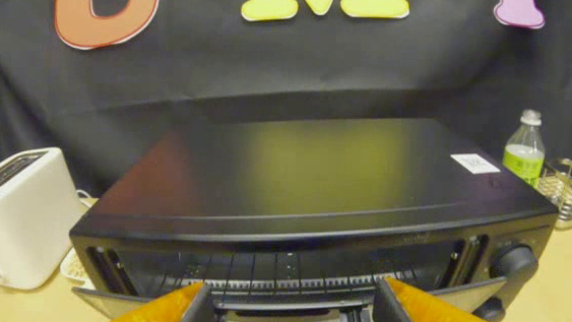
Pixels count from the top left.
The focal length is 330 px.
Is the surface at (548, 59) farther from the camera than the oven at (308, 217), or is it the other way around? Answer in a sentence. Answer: The surface at (548, 59) is deeper.
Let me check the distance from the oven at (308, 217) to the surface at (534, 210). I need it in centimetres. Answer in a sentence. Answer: It's about 15.0 cm.
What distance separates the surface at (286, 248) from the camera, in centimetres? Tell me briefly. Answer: Somewhere near 17.1 cm.
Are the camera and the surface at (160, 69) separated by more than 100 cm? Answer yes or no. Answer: No
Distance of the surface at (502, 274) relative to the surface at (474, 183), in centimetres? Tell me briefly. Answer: ~7.8 cm
